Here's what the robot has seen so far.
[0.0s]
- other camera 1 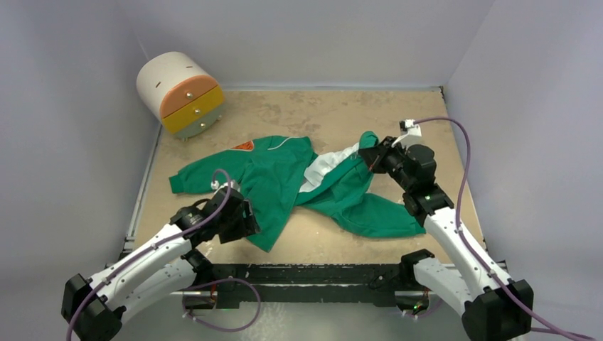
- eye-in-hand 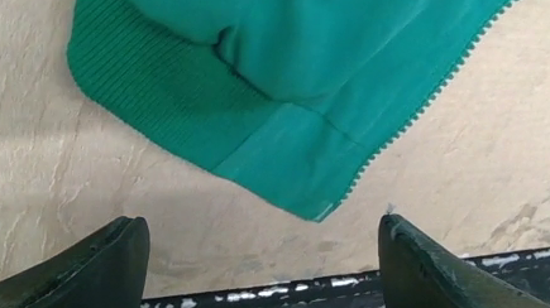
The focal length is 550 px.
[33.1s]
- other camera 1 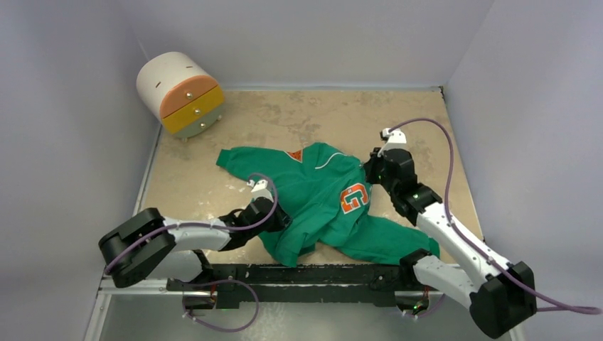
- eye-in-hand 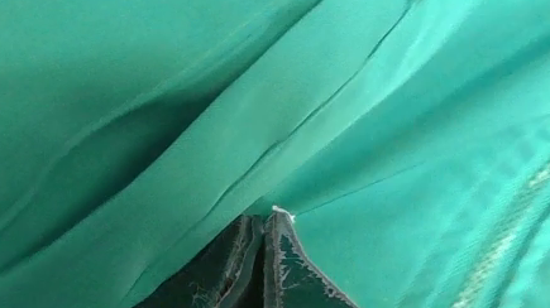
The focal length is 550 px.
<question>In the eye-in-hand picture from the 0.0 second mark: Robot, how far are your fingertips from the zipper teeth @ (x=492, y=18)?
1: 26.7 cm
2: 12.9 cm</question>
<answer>2</answer>
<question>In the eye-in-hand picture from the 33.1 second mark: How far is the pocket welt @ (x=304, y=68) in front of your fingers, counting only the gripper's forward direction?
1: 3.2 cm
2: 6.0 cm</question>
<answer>1</answer>
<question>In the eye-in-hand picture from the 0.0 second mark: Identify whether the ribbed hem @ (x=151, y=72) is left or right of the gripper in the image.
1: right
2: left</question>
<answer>2</answer>
